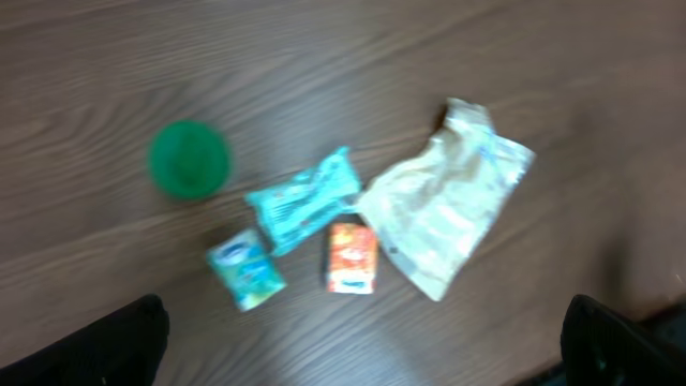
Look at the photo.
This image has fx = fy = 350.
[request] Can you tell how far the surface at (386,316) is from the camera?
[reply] 42.2 centimeters
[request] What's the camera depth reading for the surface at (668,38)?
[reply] 50.2 centimeters
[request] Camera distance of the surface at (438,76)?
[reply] 42.6 centimeters
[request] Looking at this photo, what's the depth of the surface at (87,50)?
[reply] 34.3 centimeters
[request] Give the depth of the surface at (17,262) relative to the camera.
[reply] 33.5 centimeters
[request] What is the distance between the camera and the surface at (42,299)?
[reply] 34.0 centimeters
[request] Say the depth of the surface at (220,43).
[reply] 36.9 centimeters
